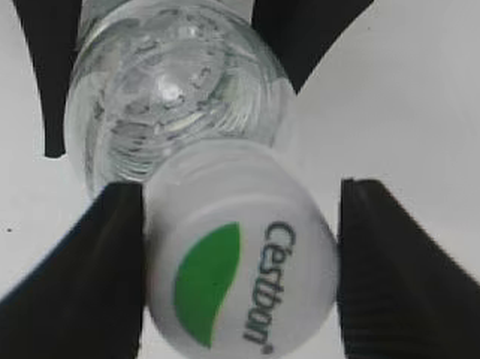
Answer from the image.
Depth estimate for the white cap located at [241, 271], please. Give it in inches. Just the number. 4.4
